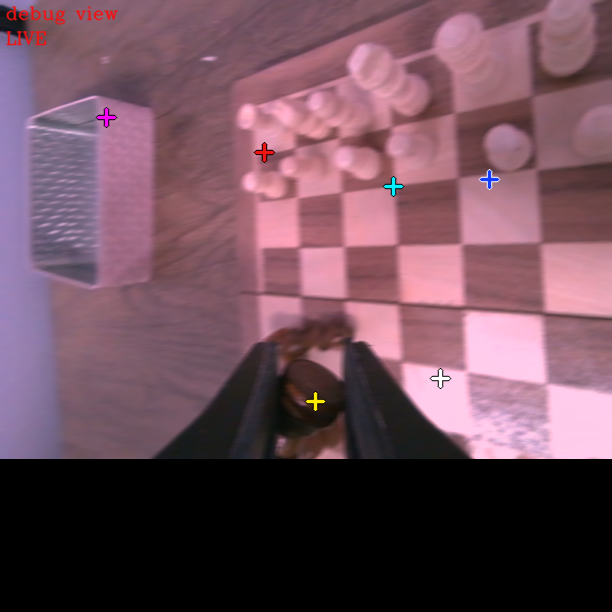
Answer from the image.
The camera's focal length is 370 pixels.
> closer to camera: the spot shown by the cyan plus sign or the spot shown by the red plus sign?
the spot shown by the cyan plus sign
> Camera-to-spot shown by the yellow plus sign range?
8.7 centimetres
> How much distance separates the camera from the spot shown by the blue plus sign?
16.0 centimetres
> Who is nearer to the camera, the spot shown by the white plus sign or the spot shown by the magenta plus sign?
the spot shown by the white plus sign
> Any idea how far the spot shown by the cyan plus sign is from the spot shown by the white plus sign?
9.4 centimetres
